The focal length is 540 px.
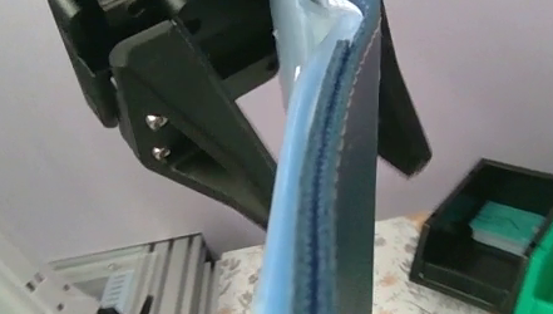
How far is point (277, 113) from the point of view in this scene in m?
0.686

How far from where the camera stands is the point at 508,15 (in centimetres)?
63.4

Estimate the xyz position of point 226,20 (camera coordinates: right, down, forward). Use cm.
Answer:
(-1.6, -4.4, 18.1)

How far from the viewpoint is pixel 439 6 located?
629 mm

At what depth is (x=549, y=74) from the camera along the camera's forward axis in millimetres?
671

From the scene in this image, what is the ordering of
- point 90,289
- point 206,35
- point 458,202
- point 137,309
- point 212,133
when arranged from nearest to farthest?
point 212,133 < point 206,35 < point 458,202 < point 137,309 < point 90,289

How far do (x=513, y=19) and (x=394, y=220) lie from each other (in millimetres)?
287

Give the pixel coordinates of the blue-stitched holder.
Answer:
[320,222]

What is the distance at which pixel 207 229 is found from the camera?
79.2 centimetres

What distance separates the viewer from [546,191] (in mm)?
607

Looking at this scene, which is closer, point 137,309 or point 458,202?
point 458,202

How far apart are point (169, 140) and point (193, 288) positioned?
0.546 meters

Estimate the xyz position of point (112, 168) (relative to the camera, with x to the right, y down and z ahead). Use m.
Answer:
(-0.220, 0.018, 0.736)

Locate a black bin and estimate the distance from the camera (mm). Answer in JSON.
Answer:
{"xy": [487, 239], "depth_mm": 632}

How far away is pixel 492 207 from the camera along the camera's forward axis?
661mm

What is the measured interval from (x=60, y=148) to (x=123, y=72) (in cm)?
61.4

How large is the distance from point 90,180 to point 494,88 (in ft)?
1.793

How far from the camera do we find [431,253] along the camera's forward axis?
0.597 m

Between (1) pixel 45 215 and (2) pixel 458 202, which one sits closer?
(2) pixel 458 202
